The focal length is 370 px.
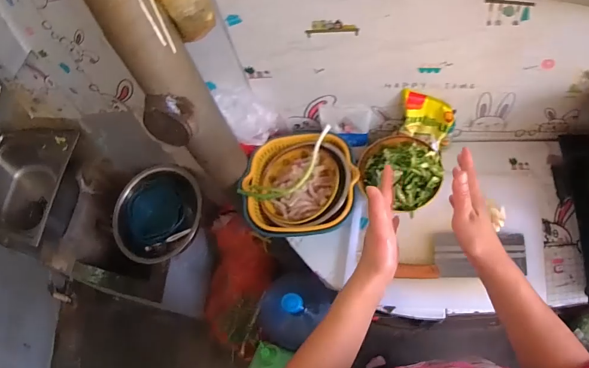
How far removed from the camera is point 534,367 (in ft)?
1.061

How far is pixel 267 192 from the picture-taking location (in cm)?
83.8

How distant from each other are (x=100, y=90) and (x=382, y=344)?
4.183ft

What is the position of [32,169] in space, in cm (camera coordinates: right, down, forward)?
(-101.7, -1.8, 116.5)

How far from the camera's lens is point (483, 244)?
0.360 m

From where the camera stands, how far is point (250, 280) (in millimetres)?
1298

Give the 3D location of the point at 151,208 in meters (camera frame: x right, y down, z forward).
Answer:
(-0.503, 0.097, 1.233)

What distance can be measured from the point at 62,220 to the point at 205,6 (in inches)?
39.02

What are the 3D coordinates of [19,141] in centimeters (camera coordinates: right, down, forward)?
(-114.6, -12.9, 120.6)

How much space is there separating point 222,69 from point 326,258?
0.464 meters

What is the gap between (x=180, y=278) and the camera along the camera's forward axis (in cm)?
121.7

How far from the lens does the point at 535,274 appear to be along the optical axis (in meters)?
0.657

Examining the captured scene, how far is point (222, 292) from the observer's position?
49.64 inches

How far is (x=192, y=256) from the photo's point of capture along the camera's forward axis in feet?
4.163

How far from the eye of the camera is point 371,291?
0.385 meters

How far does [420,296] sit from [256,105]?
0.551m
